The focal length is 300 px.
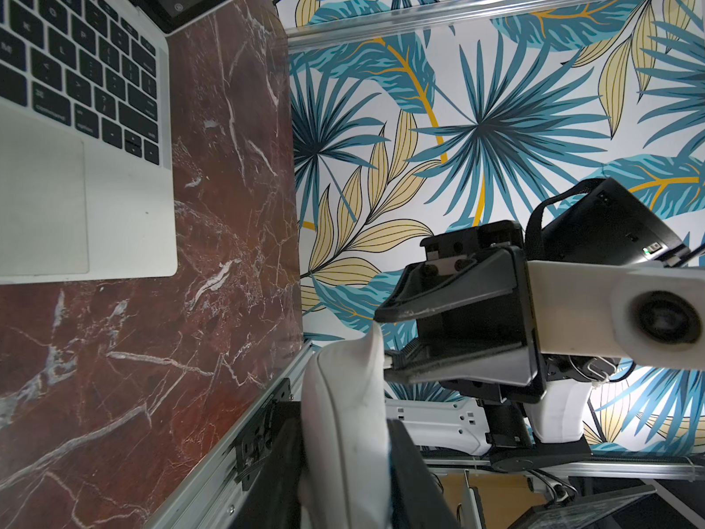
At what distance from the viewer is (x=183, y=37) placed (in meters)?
0.318

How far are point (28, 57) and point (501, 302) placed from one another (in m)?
0.301

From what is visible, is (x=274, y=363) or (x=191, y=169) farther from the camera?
(x=274, y=363)

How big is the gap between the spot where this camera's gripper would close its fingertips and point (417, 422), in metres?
0.390

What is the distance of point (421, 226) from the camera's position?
75.3cm

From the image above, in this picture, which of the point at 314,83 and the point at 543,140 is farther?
the point at 314,83

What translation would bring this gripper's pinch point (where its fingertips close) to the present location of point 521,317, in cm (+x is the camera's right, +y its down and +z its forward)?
(9.4, -2.4, 6.8)

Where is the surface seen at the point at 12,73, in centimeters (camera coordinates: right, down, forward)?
(-18.7, -9.8, 15.5)

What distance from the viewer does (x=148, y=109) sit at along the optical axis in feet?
0.825

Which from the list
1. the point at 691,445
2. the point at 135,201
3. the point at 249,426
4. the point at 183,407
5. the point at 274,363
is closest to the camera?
the point at 135,201

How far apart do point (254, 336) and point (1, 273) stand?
0.329 m

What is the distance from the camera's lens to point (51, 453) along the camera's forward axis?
17.4 centimetres

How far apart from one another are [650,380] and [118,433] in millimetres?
1012

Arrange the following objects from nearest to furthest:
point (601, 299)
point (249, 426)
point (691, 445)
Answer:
point (601, 299) → point (249, 426) → point (691, 445)

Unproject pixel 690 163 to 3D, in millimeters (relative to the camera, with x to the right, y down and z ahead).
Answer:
(745, -209, 681)

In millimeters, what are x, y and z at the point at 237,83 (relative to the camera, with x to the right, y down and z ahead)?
(-174, -254, 438)

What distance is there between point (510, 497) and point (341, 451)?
2.862ft

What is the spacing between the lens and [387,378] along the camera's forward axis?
131 millimetres

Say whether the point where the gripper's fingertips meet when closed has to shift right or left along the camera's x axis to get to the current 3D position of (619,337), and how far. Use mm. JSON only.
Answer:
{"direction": "right", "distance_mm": 122}

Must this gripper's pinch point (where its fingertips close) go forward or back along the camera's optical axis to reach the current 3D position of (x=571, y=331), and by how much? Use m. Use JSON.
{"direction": "forward", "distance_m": 0.072}

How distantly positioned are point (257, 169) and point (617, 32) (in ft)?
2.829

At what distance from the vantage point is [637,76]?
693 mm

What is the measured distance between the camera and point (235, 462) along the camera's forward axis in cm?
38.0

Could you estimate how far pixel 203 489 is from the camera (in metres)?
0.316

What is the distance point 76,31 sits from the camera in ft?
0.630

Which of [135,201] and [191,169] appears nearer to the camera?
[135,201]

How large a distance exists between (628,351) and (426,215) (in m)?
0.639
